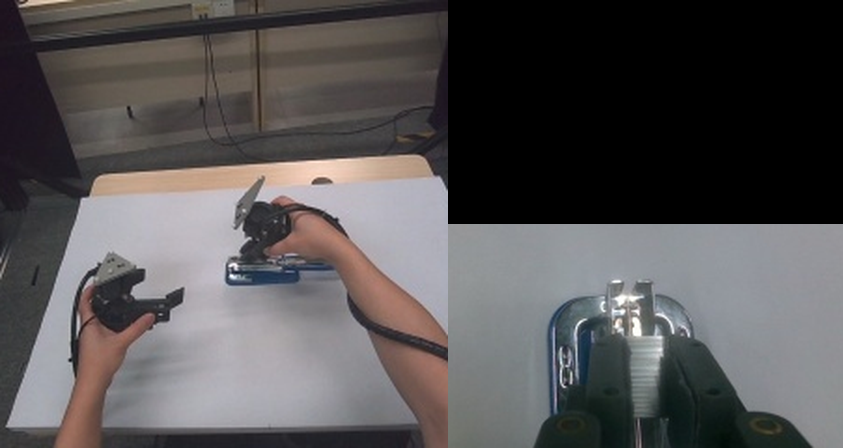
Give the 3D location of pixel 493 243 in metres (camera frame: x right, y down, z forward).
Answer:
(-0.066, -0.040, 0.158)

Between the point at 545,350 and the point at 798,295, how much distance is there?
113 mm

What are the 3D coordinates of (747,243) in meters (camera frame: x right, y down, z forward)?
(0.046, -0.042, 0.176)

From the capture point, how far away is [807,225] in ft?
0.601

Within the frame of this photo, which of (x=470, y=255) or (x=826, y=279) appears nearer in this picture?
(x=470, y=255)

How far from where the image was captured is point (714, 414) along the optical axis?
2.86 inches

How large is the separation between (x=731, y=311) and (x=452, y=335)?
0.118m

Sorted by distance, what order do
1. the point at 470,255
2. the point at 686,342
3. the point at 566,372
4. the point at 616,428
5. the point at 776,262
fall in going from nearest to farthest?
the point at 616,428 → the point at 686,342 → the point at 566,372 → the point at 470,255 → the point at 776,262

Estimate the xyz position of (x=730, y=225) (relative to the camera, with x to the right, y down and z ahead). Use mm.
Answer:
(38, -51, 177)

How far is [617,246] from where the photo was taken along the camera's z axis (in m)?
0.166

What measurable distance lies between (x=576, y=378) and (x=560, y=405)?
0.011 metres

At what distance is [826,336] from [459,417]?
0.157m

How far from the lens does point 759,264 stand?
0.174 meters

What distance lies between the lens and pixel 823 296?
0.175 meters

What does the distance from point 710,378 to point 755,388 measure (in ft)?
0.287

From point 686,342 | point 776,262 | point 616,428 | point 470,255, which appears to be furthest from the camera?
point 776,262

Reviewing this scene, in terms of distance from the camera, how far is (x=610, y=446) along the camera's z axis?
0.073m

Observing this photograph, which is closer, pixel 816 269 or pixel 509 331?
pixel 509 331

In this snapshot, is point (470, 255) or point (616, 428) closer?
point (616, 428)

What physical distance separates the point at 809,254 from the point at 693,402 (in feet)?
0.439

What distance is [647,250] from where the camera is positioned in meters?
0.168

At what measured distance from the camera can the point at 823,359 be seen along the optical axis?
16.7cm

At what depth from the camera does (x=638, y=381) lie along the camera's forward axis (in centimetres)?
9.2
